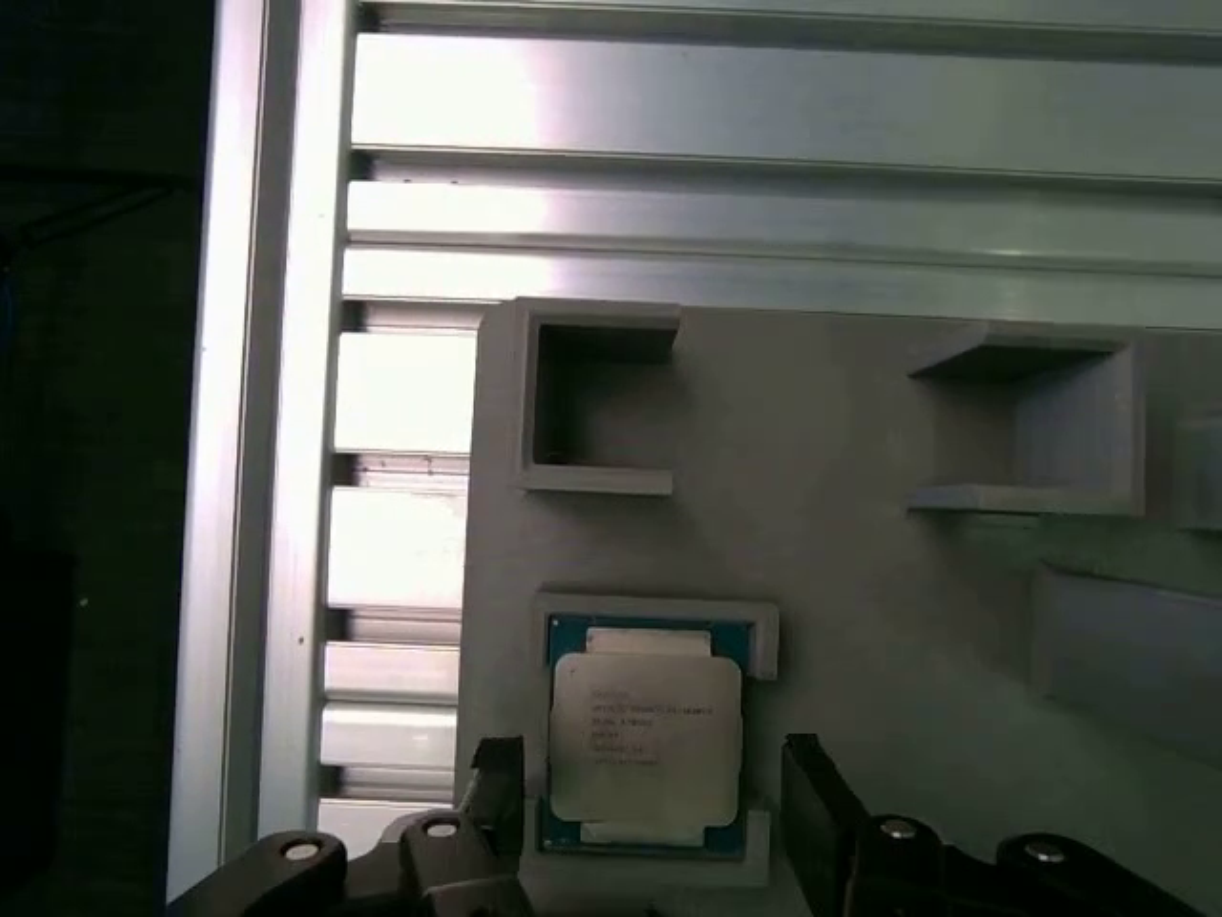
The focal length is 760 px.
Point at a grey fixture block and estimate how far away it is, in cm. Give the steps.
Pixel: (1066, 390)
Endpoints: (1024, 513), (1029, 326)
Size in the image = √((1029 − 1024)² + (513 − 326)²) = 187 px
Physical size ≈ 3.8 cm
Depth = focal length × physical size / size in the image = 760 × 3.8 / 187 = 15.4 cm
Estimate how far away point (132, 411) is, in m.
1.049
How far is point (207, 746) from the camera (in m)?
0.193
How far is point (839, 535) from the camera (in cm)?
18.8
